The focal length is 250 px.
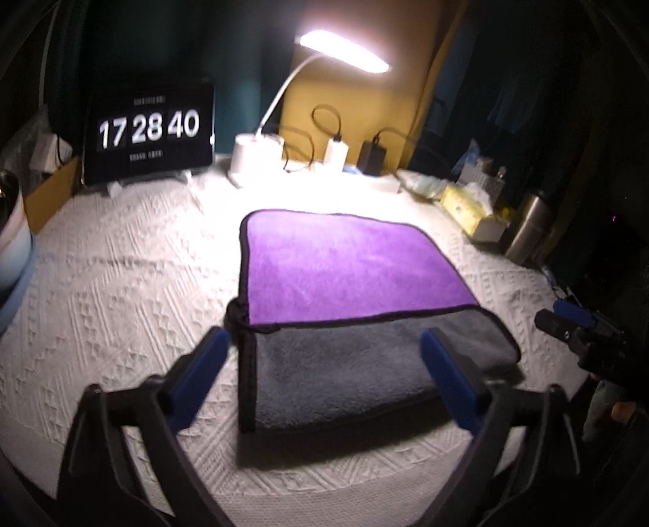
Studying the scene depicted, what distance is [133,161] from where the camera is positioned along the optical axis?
0.991 feet

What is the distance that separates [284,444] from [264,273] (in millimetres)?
167

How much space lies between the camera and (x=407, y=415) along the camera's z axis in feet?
0.562

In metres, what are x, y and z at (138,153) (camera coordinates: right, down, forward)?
(-0.310, -0.183, 0.302)

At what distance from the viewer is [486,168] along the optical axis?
19.45 inches

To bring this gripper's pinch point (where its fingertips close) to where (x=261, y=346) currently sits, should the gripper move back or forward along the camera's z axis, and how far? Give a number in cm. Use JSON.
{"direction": "forward", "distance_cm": 4.8}

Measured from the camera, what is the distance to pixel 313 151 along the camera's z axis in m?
0.459

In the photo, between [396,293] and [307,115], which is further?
[307,115]

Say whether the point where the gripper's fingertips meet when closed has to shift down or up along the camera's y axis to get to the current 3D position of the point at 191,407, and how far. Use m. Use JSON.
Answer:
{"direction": "down", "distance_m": 0.017}

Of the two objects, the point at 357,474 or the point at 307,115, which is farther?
the point at 307,115

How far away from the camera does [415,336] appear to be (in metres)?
0.224

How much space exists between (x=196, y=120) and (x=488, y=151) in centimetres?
200.9

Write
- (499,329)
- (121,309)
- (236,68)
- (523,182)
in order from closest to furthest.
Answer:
(121,309)
(499,329)
(236,68)
(523,182)

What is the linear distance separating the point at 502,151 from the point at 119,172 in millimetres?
2102

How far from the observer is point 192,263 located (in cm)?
24.0

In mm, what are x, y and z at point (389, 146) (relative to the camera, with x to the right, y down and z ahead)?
(148, -258, 502)

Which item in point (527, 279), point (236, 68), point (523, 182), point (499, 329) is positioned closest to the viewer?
point (499, 329)

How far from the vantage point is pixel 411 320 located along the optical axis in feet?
0.785

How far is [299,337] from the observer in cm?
19.6

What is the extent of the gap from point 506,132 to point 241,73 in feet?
6.205

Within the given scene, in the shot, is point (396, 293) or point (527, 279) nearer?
point (396, 293)

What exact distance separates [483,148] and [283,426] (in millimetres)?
2181

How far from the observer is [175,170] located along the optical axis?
1.153 feet

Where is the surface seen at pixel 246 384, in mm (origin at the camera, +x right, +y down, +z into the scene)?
(-51, 82, 146)

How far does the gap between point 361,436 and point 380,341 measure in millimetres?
90

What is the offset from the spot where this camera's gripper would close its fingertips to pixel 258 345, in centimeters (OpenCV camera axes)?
(-4.9, 2.9, 4.8)

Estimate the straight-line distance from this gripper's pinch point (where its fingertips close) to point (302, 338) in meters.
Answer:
0.073
